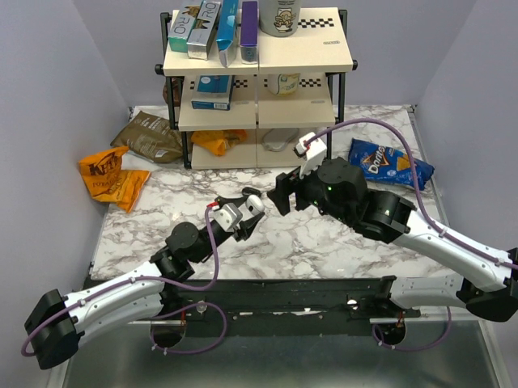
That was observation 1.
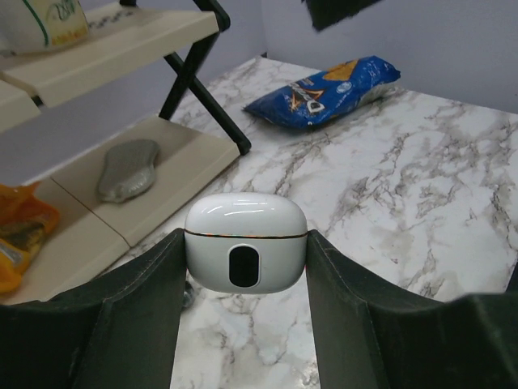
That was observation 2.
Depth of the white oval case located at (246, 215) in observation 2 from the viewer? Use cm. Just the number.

12.9

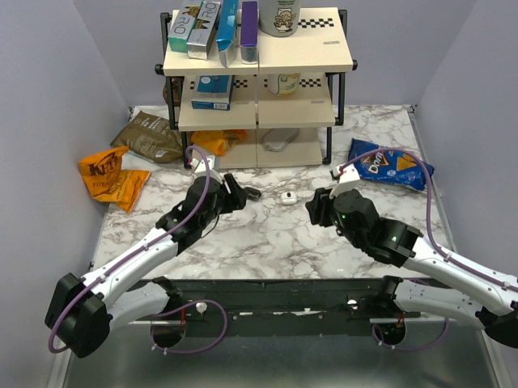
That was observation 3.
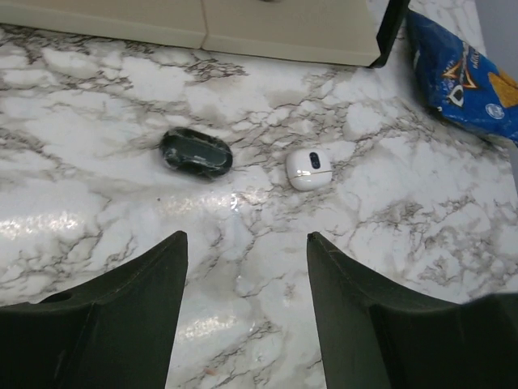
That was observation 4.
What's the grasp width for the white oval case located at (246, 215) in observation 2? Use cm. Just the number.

5.1

